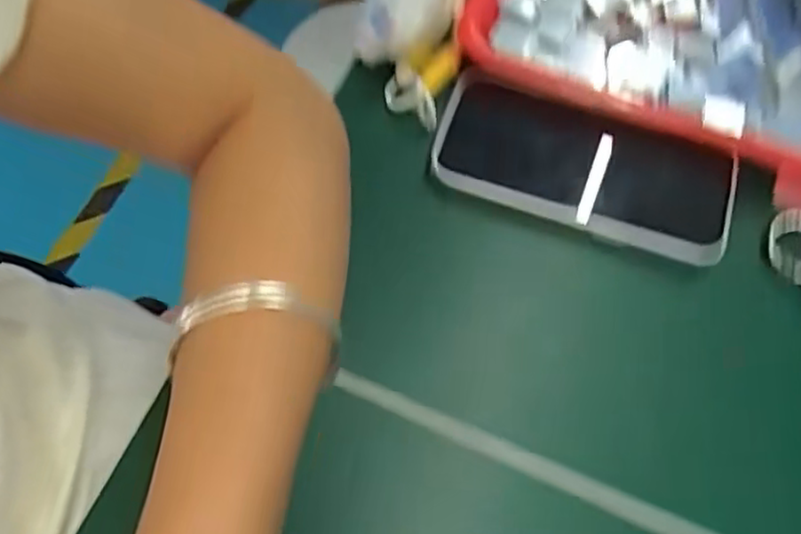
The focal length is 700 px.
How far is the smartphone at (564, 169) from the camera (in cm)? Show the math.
Opposite edges: (439, 122), (731, 219)
Real size parallel to the image plane ≈ 15.8 cm
Size in pixels = √((731 - 439)² + (219 - 122)²) = 308 px
Distance from the camera = focal length · real size / size in pixels = 700 · 15.8 / 308 = 35.9 cm
